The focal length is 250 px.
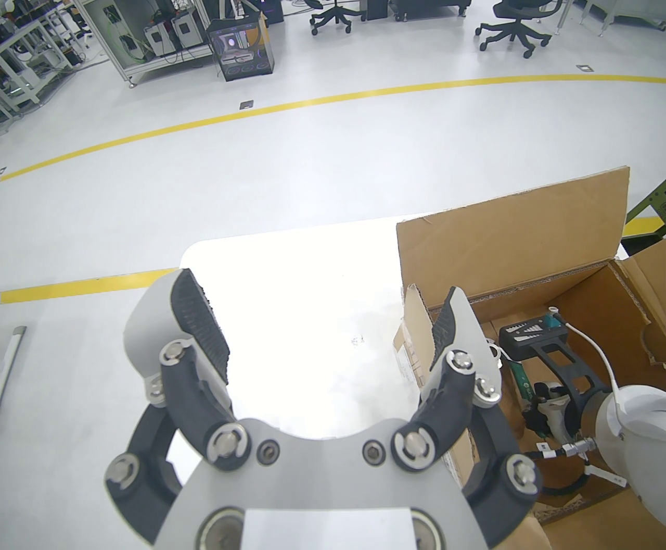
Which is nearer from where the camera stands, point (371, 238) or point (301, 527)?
point (301, 527)

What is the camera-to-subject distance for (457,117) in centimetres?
168.5

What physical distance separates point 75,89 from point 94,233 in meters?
2.73

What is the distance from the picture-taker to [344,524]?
4.9cm

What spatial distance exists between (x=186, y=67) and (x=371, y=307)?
341.3cm

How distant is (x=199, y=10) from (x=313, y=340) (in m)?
3.18

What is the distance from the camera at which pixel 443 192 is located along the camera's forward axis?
138.6 centimetres

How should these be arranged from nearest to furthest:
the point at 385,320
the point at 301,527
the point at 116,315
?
the point at 301,527 → the point at 385,320 → the point at 116,315

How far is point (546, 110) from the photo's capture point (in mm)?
1662

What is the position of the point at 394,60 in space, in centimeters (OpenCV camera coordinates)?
(63.0, -195.8, 213.9)

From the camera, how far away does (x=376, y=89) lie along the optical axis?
193.8 centimetres

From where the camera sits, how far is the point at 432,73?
2.00m

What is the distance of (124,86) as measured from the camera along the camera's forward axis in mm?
2456

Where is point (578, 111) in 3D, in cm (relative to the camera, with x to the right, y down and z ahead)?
(188.2, -122.8, 163.6)

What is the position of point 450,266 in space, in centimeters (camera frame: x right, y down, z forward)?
(15.3, -1.3, 29.8)

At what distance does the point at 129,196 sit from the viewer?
1649 millimetres

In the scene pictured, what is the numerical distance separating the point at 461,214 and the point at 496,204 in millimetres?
47

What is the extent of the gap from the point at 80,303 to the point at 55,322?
169 mm

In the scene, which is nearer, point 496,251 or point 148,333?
point 148,333

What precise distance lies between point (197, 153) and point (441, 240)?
6.628ft

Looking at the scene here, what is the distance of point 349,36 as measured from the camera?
2.48 meters

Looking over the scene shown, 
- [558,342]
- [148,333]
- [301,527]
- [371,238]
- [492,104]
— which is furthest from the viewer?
[492,104]

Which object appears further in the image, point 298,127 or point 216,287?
point 298,127
